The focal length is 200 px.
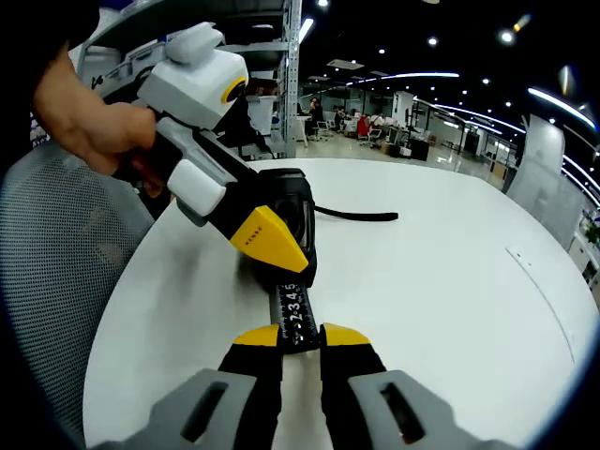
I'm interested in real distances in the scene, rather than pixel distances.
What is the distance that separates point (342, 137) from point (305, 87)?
6.920 ft

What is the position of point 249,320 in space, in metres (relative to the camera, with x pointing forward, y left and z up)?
(0.137, 0.041, -0.068)

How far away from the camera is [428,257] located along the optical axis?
0.660ft

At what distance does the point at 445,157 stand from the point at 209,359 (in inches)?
231.57

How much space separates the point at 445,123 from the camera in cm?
416.8

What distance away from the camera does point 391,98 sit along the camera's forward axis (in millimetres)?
4742

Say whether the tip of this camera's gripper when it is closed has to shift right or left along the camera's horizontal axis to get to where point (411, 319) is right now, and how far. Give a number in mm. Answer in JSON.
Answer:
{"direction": "right", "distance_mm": 86}

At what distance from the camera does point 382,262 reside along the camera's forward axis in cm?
19.5

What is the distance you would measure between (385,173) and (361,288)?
374mm

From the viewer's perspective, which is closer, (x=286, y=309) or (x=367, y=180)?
(x=286, y=309)

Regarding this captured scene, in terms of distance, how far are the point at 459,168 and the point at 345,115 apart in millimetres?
3533

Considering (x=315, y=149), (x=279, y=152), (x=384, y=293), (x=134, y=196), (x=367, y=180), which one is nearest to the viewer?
(x=384, y=293)

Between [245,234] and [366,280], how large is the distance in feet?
0.39

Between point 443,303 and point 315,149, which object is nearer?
point 443,303

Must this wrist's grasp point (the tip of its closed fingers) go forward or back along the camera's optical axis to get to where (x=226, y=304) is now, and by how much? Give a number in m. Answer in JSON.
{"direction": "forward", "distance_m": 0.022}

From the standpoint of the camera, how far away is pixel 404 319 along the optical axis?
138mm

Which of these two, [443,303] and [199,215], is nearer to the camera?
[199,215]

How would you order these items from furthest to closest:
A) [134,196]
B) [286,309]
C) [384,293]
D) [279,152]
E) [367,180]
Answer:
[279,152], [367,180], [134,196], [384,293], [286,309]

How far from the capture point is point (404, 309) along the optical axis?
0.480ft

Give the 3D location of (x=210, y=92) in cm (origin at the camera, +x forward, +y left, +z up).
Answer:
(9.1, 5.8, 8.7)

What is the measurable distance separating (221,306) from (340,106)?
6.52m

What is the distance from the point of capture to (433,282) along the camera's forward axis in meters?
0.17

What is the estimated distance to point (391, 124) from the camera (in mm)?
4276

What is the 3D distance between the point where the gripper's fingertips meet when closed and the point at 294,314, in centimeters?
1.2

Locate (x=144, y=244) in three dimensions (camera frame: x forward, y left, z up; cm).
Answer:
(20.0, 21.0, -1.7)

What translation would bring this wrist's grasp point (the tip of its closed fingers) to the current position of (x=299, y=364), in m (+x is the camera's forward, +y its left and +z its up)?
(-0.015, 0.007, -0.027)

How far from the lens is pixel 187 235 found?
220 millimetres
